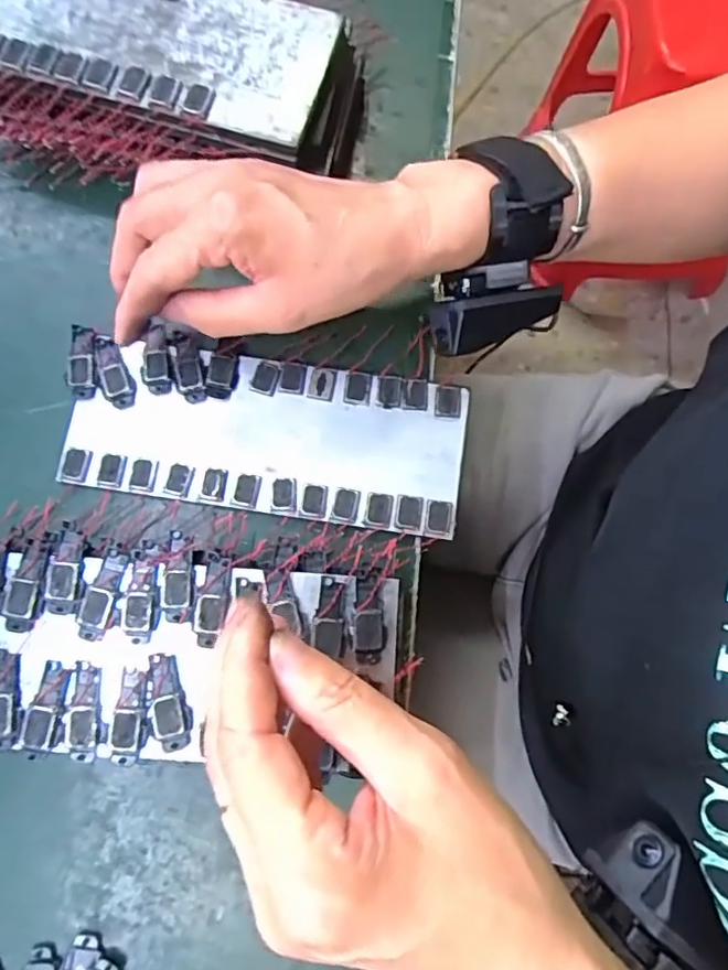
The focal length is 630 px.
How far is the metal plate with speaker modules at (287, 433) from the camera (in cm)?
32.4
